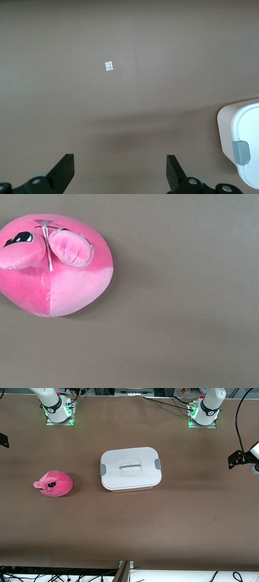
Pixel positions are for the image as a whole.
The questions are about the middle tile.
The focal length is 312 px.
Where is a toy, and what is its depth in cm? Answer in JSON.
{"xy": [51, 272], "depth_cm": 40.6}
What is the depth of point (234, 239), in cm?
53.5
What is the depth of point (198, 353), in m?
0.61
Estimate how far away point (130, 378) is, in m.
0.62
